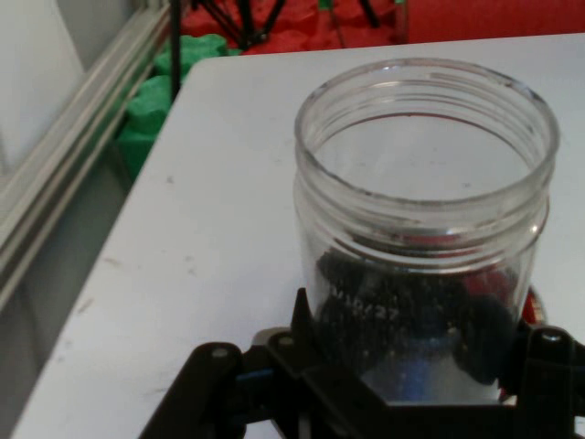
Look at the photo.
Q1. distance camera the point at x=3, y=234
[centimetres]
A1. 60.2cm.

Q2. Estimate depth: the point at x=275, y=46. [centimetres]
A2. 94.6cm.

Q3. Is it the case that the point at x=464, y=50 is closer to the camera than the point at x=164, y=61? (Y/N)
A3. Y.

Q4. Which one is more distant from the lens: the point at x=164, y=105 or the point at x=72, y=318?
A4. The point at x=164, y=105.

Q5. Looking at this photo, what's the depth of the point at x=64, y=409? [centimetres]
A5. 42.1cm.

